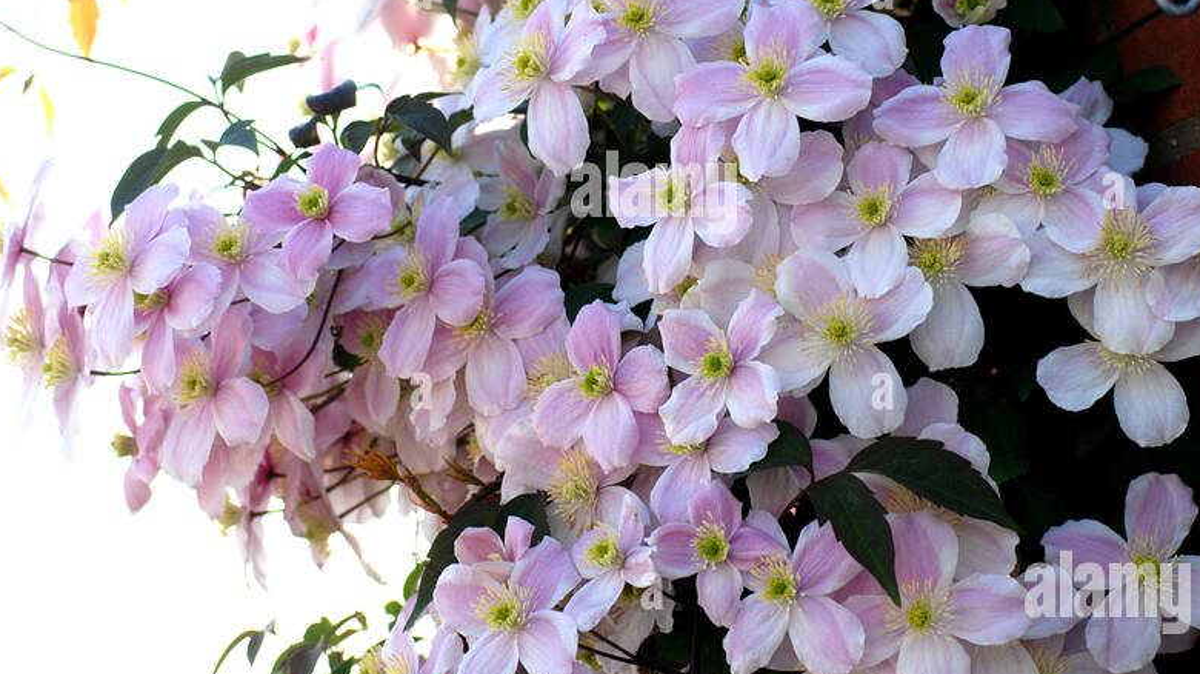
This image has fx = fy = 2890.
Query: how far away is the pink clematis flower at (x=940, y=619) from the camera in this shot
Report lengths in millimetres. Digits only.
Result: 786
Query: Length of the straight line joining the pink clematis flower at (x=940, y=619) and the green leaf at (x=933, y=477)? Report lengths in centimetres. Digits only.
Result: 4.1
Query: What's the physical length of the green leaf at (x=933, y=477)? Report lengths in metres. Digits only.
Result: 0.048
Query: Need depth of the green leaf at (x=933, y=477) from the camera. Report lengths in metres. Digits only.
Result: 0.776
